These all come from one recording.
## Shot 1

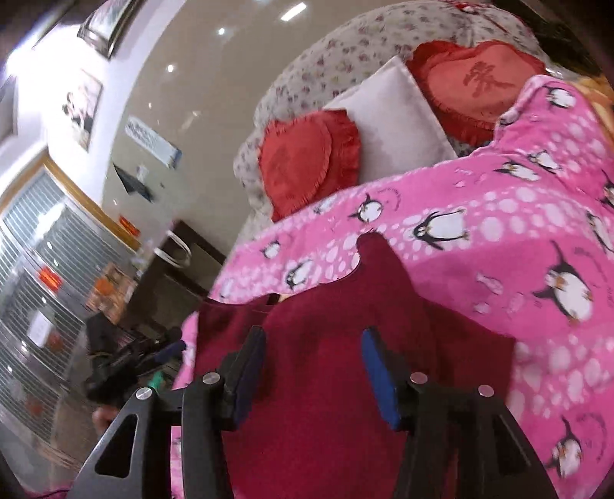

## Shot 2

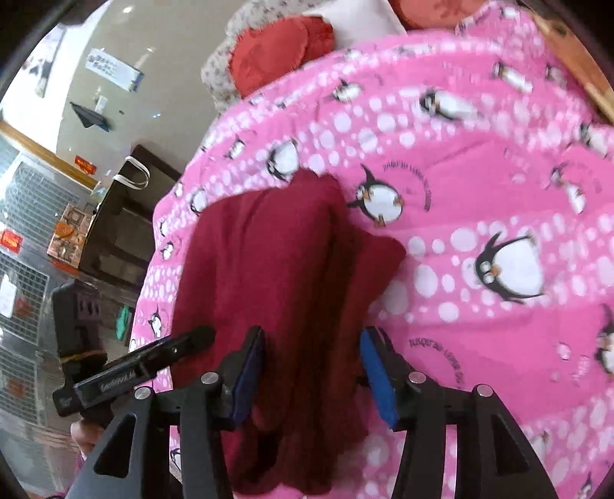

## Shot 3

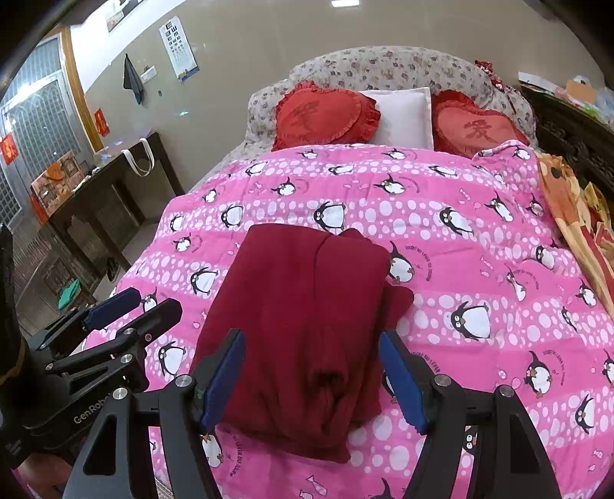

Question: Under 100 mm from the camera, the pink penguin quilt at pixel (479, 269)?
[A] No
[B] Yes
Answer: A

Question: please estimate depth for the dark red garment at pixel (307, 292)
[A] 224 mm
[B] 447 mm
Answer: A

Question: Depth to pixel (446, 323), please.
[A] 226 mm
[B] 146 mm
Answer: A

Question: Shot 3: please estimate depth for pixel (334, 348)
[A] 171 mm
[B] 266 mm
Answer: A

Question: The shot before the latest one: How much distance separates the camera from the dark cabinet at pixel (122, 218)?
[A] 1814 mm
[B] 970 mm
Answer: A

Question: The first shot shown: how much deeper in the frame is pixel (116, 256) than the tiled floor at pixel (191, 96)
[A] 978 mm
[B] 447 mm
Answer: A

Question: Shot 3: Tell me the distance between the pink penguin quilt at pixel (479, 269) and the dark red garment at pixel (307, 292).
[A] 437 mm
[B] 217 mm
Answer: B

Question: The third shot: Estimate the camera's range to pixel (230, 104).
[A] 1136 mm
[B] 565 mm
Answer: A

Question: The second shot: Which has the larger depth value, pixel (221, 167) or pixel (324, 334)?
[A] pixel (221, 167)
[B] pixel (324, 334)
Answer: A

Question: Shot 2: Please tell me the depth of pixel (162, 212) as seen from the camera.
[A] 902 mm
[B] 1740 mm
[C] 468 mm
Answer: C

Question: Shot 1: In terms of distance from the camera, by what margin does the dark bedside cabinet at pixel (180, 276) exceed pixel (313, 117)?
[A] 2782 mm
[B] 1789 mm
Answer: B

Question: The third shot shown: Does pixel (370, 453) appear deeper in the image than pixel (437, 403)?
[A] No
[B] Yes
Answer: B

